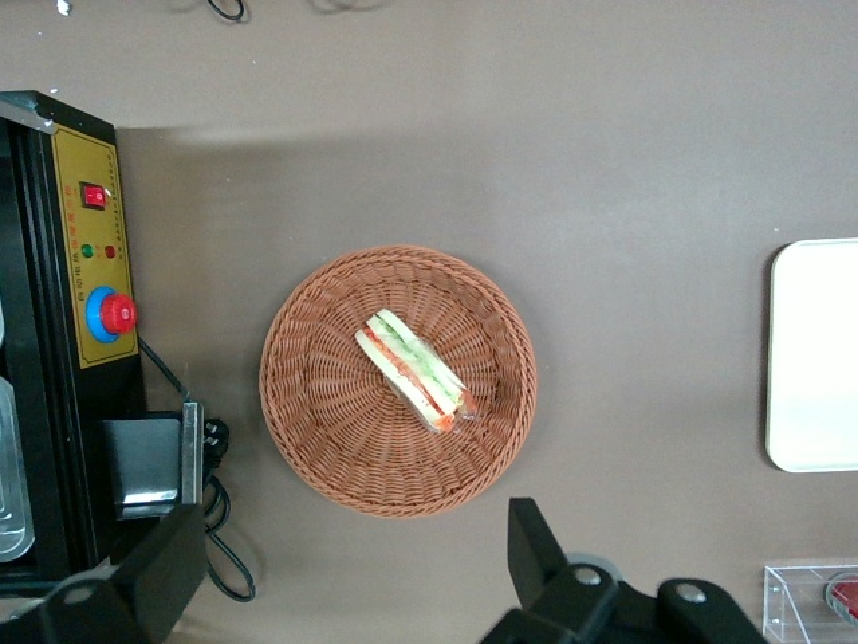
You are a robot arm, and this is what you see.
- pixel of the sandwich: (413, 370)
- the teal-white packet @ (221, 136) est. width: Not in view.
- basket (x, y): (321, 443)
